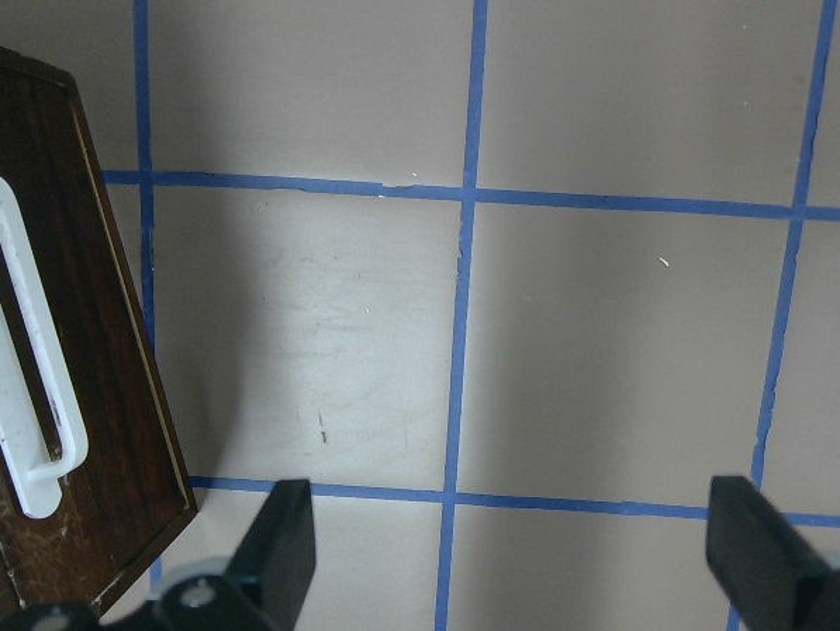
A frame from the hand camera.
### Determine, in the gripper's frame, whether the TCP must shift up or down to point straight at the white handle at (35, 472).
Down

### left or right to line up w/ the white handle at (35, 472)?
Left

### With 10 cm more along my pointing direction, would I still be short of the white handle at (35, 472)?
Yes

